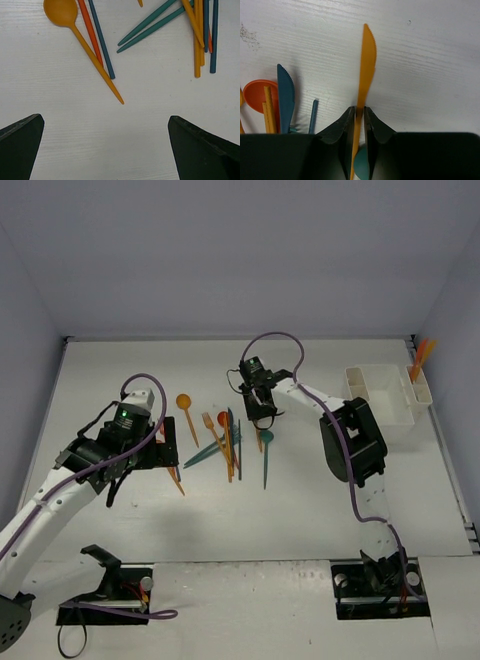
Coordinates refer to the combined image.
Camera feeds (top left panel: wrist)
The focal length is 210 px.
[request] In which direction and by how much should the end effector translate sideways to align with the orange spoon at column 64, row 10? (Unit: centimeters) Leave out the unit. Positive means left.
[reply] +6
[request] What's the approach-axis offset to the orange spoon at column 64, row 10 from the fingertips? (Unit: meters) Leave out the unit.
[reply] 0.17
